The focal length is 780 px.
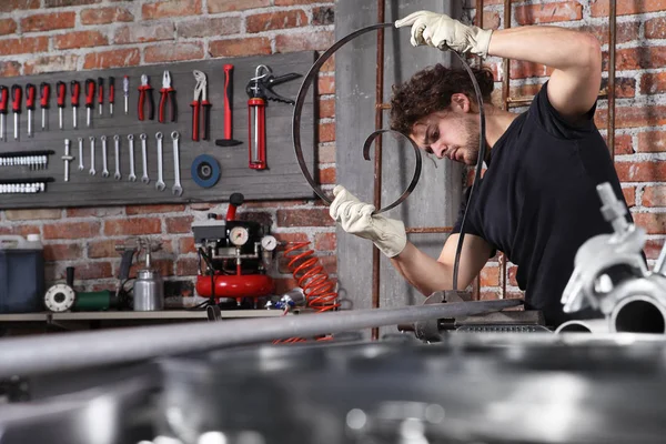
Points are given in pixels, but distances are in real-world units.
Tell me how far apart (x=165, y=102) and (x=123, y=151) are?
0.86 ft

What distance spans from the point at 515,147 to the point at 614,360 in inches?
59.1

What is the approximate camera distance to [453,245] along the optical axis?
2.18m

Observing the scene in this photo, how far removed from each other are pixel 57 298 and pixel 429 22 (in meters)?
1.75

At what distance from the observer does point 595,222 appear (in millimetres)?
1726

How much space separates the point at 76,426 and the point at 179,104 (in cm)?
277

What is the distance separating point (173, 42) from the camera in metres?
3.00

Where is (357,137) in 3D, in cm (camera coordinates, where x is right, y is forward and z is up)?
(9, 265, 29)

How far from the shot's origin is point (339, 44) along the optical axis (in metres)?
1.35

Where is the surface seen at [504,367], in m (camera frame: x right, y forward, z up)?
(0.07, 0.33, -0.06)

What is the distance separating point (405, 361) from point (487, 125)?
172cm

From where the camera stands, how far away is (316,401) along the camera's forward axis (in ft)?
1.00

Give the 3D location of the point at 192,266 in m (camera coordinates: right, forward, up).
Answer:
(-0.53, 2.92, -0.17)

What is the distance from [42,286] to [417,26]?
1924mm

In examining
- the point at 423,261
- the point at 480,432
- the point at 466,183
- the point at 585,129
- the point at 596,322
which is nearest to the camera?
the point at 480,432

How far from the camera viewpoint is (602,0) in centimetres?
246

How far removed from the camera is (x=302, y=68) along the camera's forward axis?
108 inches

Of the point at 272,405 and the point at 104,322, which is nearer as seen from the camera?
the point at 272,405

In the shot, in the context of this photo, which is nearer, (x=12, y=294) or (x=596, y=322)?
(x=596, y=322)

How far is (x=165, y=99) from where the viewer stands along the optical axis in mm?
2947

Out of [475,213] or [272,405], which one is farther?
[475,213]

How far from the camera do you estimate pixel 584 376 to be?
305 mm

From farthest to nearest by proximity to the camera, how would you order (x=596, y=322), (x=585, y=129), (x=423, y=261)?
(x=423, y=261), (x=585, y=129), (x=596, y=322)
